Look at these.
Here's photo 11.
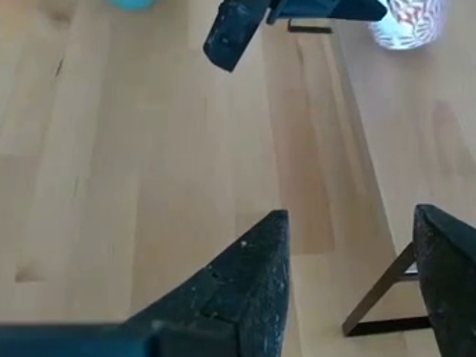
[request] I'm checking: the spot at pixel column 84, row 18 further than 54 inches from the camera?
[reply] no
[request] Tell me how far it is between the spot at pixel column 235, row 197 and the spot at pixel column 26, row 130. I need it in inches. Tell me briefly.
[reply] About 8.8 inches, straight-line.
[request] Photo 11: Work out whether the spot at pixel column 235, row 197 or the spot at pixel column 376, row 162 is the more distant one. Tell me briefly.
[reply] I'd go with the spot at pixel column 235, row 197.
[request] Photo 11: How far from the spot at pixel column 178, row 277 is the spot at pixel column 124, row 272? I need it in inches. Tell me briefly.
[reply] Best guess: 1.8 inches.
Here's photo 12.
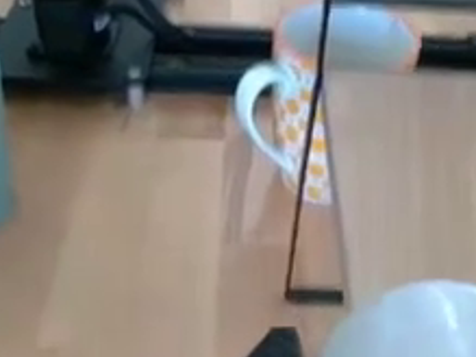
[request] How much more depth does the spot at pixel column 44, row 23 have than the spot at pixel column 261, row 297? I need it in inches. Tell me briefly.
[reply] 5.2 inches farther.
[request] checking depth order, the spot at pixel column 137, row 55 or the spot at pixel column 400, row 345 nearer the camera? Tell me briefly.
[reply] The nearer one is the spot at pixel column 400, row 345.
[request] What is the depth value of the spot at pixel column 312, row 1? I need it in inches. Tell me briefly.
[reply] Maybe 27.0 inches.
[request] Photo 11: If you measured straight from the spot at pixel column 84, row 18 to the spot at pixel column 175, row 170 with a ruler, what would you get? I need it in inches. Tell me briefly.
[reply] About 10.2 inches, straight-line.
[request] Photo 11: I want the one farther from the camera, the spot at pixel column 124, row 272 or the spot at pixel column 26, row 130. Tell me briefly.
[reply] the spot at pixel column 26, row 130
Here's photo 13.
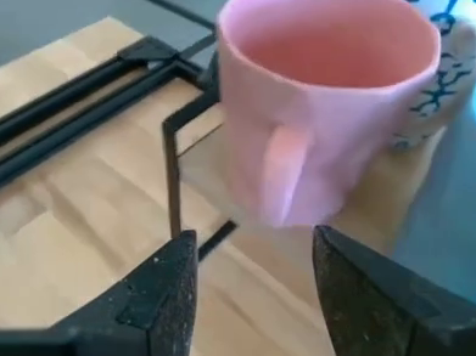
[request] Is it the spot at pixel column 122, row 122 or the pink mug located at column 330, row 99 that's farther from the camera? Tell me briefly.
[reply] The spot at pixel column 122, row 122, I'd say.
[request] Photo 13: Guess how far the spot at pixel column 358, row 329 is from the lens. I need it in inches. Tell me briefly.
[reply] Looks like 3.2 inches.
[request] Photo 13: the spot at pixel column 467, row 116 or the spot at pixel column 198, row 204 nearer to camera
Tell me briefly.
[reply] The spot at pixel column 467, row 116 is closer to the camera.
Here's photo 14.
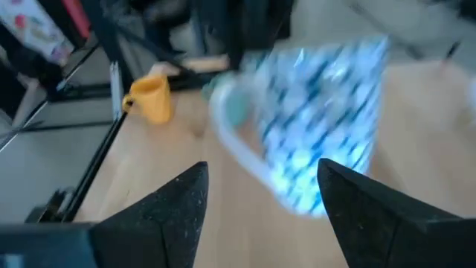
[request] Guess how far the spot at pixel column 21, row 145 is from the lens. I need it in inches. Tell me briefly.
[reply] Looks like 76.6 inches.
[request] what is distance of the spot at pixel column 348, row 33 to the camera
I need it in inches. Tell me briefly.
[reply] I'd say 105.1 inches.
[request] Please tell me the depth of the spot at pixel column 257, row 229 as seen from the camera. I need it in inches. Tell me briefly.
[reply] 15.6 inches from the camera.
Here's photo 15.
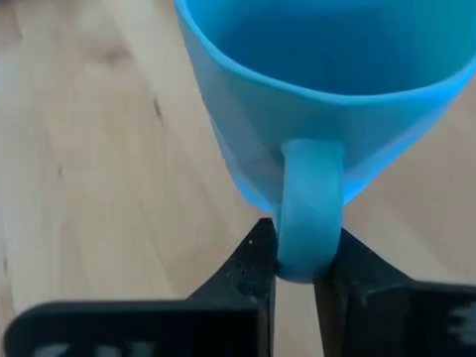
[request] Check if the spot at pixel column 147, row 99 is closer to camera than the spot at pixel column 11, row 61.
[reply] yes
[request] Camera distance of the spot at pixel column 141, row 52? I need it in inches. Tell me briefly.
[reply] It's roughly 12.8 inches from the lens.
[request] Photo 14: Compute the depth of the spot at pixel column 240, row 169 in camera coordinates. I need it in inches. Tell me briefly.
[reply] It's about 19.4 inches away.
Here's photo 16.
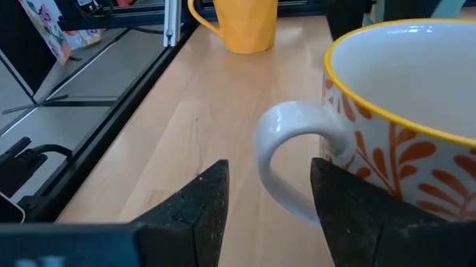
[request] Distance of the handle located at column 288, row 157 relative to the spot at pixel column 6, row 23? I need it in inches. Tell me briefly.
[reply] Estimated: 105.5 inches.
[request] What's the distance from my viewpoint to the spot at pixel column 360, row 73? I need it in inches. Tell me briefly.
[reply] It's roughly 4.5 inches from the lens.
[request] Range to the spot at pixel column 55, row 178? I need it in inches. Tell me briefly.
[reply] Maybe 8.2 inches.
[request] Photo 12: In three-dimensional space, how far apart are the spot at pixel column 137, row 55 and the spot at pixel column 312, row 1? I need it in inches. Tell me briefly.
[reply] Around 8.3 inches, point to point.
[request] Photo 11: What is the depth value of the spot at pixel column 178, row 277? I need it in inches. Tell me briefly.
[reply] 16.2 inches, roughly.
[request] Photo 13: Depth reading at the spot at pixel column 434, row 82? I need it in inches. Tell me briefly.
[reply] I'd say 8.3 inches.
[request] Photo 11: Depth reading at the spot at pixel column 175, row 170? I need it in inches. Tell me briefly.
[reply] Depth: 18.6 inches.
